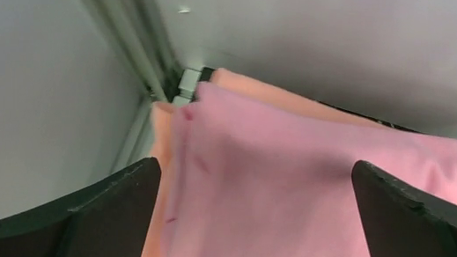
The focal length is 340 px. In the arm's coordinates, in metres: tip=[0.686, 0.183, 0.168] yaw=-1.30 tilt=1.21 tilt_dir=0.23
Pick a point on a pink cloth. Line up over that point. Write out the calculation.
Pink cloth: pixel (268, 253)
Where the gripper would land: (252, 178)
Offset right in the image ≈ 0.008 m
Offset up in the image ≈ -0.034 m
Image right, in the arm's axes = (cos(yaw), sin(yaw)) = (cos(-1.30), sin(-1.30)) = (0.267, -0.964)
Image up, in the arm's axes = (-sin(yaw), cos(yaw)) = (0.964, 0.267)
Move = offset right × image right + offset up × image up = 0.008 × (0.267, -0.964) + (-0.034) × (0.964, 0.267) = (-0.031, -0.017) m
Target = tip + move = (0.686, 0.183) + (-0.031, -0.017) = (0.655, 0.166) m
Length of the move = √((-0.031)² + (-0.017)²) = 0.035 m
Lined up before moving (within 0.02 m)? 0.035 ≥ 0.02, so no
